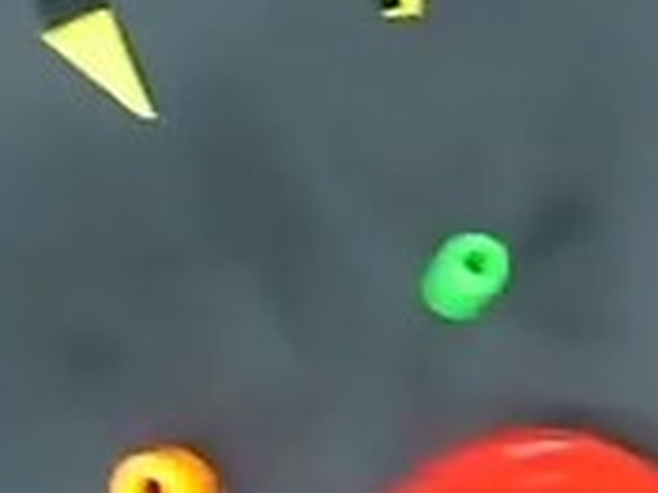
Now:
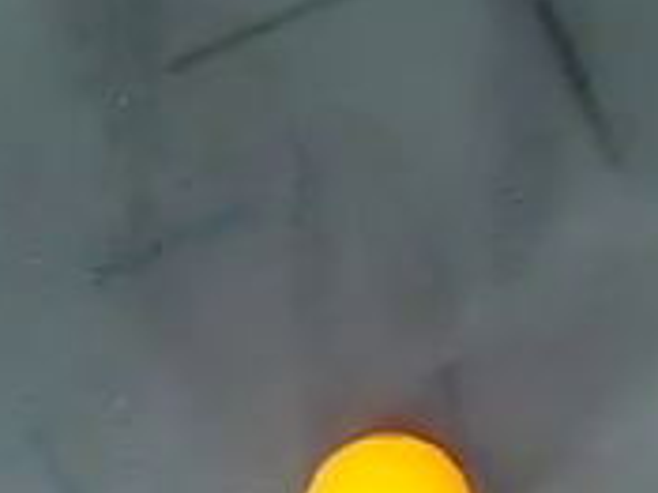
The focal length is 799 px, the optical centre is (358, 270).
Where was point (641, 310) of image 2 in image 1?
[307, 415]
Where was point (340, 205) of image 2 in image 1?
[185, 351]
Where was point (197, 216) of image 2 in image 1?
[125, 345]
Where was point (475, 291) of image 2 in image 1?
[235, 396]
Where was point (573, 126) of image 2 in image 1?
[288, 331]
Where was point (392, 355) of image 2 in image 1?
[197, 417]
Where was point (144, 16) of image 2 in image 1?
[117, 254]
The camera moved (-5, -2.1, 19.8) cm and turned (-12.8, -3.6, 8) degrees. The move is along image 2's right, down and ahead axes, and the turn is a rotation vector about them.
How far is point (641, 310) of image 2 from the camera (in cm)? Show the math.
In image 1: (307, 415)
Lens distortion: too large to triangulate
Estimated depth ≈ 14.4 cm
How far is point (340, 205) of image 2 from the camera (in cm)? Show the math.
In image 1: (185, 351)
Lens distortion: small
With the camera's turn undone = (185, 351) rotated by (12.8, 3.6, -8) degrees = (237, 192)
Parallax in x = 237 - 340 = -103 px
Pixels from centre = 237 - 358 = -121 px
Depth = (focal length · move right - pixels from centre · move ahead) / parallax = (799 · (-5) - (-121) · 19.8) / (-103) = (-3995 - (-2395.8)) / (-103) = -1599.2 / (-103) = 15.5 cm
